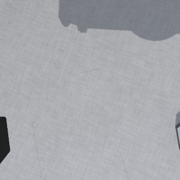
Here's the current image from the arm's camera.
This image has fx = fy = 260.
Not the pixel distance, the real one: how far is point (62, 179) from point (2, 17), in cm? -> 18.5 cm
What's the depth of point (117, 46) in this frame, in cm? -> 26.7 cm
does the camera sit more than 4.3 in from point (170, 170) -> Yes
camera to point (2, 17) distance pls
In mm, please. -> 297 mm
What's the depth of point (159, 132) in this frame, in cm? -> 25.5 cm
